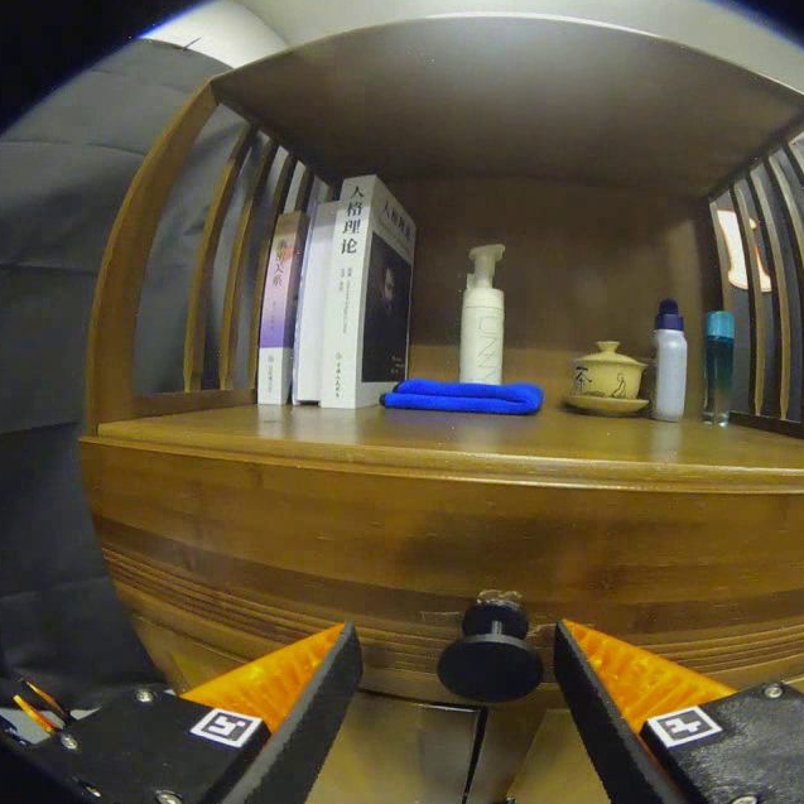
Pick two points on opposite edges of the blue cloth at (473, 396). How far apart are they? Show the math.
Actual span ~ 13.7 cm
Edges: (389, 393), (542, 399)
Span in the image = sqrt((542 - 389)**2 + (399 - 393)**2) = 153 px
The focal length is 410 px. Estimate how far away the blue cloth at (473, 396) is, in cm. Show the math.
Distance from the camera = focal length * actual span / span in the image = 410 * 13.7 / 153 = 36.7 cm
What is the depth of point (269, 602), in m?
0.17
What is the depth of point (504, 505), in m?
0.15
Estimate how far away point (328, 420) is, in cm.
25.3
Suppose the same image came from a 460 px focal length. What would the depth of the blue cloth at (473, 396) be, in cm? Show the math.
Distance from the camera = focal length * actual span / span in the image = 460 * 13.7 / 153 = 41.2 cm
